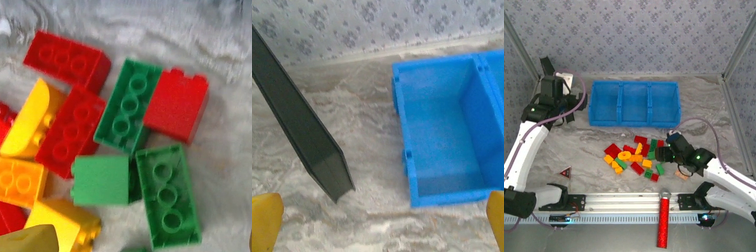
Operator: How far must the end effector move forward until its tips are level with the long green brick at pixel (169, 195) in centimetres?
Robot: 6.5 cm
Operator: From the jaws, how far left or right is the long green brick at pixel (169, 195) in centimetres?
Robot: 1.1 cm to the right
